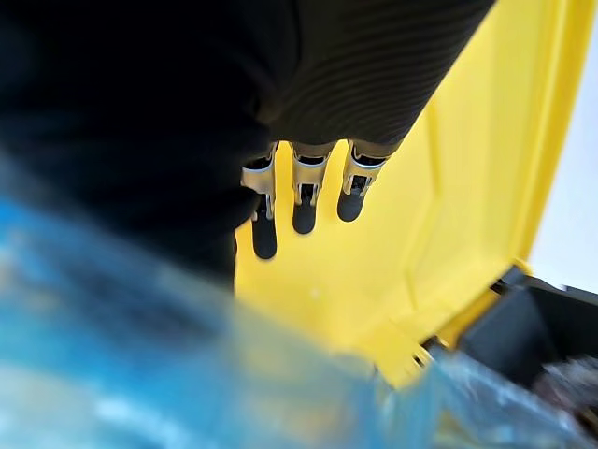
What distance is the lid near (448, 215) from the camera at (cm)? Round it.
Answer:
Approximately 22 cm
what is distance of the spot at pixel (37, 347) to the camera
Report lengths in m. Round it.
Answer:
Approximately 0.09 m
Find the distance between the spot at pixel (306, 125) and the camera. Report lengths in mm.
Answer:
Approximately 79 mm
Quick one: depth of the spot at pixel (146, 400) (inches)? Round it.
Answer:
Approximately 4 in
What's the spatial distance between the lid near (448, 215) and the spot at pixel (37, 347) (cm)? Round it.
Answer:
Approximately 25 cm
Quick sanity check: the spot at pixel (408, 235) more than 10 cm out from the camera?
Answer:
Yes
